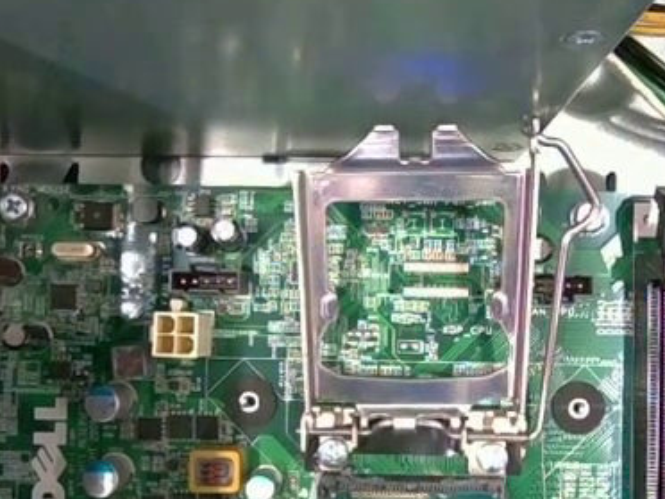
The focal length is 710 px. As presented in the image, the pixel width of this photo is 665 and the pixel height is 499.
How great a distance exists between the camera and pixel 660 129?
0.168 meters

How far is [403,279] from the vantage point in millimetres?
162

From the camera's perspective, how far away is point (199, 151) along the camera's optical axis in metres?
0.170

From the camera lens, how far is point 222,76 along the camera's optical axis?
119 mm

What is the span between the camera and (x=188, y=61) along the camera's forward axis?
0.371 ft

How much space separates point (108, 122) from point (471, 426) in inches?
3.97

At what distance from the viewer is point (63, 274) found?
16.8 centimetres

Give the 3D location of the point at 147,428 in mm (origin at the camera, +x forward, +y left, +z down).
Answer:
(162, 42, 41)

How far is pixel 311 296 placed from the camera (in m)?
0.152

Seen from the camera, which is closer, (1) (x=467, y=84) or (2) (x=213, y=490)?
(1) (x=467, y=84)

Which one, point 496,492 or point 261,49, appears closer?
point 261,49

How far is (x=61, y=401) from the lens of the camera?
0.165m

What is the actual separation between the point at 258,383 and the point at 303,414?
1.2 centimetres

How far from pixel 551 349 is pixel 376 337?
0.039m

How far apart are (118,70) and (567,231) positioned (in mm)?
91

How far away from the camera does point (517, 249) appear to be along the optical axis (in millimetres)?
142

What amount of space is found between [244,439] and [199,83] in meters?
0.081

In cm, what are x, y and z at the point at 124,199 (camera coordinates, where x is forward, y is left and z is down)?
(16.9, 4.8, -1.1)

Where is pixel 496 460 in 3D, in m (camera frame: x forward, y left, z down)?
(0.155, -0.037, 0.048)

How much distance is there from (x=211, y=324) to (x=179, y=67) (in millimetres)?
67
